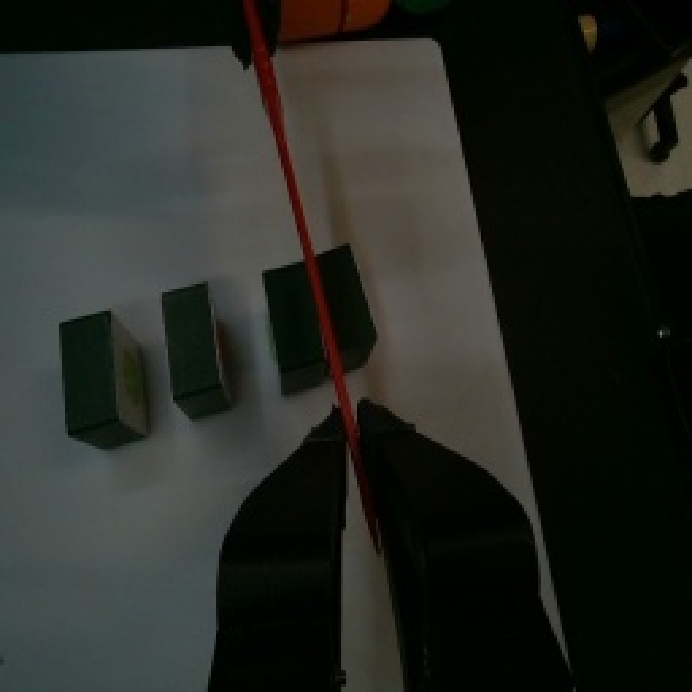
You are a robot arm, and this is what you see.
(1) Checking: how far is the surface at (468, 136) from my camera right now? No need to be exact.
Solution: 24 cm
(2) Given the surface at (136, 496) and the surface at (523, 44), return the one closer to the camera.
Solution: The surface at (136, 496)
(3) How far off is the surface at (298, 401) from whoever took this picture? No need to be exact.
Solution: 19 cm
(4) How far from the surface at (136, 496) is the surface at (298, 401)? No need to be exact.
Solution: 7 cm
